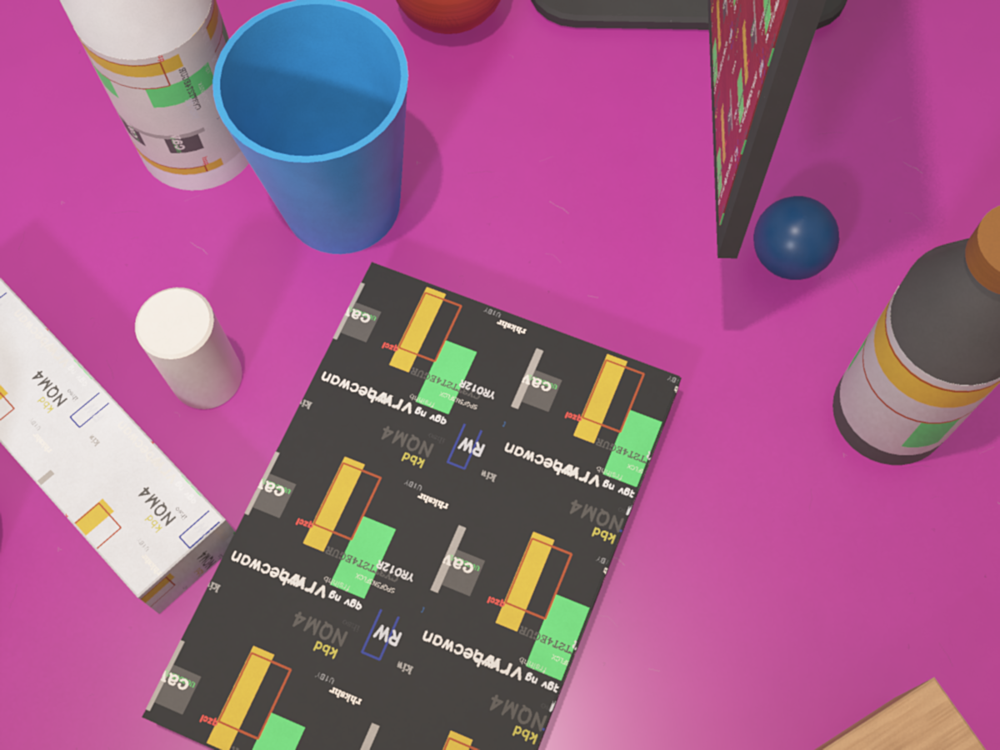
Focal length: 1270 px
* **estimated depth of the cup at pixel [320, 107]:** 61.2 cm
* **point-to-point distance the cup at pixel [320, 107]–the cylinder at pixel [189, 347]:** 14.5 cm
* **the cylinder at pixel [189, 347] distance from viewpoint:** 54.0 cm
* **the ball at pixel [796, 237] observed depth:** 58.5 cm
